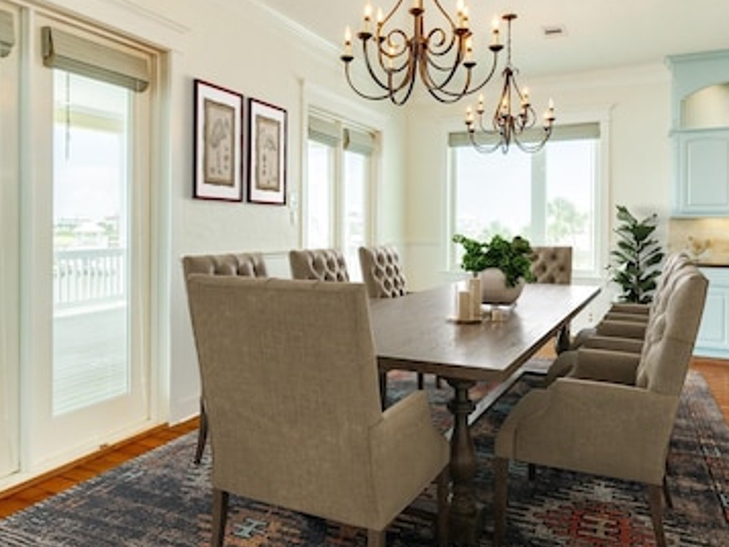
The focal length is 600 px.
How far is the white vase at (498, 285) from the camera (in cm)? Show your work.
Opposite edges: (480, 286), (524, 286)
Actual size ≈ 23.5 cm
Size in the image = 524 − 480 = 44 px
Depth = focal length × actual size ÷ size in the image = 600 × 23.5 ÷ 44 = 320.5 cm
